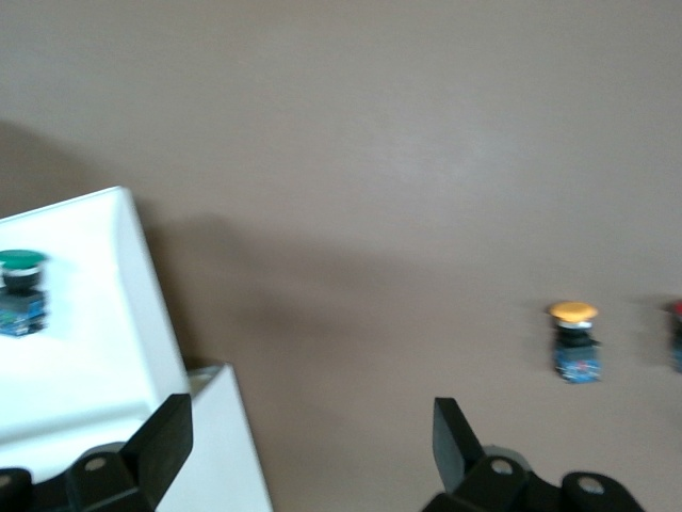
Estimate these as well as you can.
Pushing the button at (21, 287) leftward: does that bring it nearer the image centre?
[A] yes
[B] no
B
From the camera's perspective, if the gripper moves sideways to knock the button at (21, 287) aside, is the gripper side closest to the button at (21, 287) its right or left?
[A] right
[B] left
B
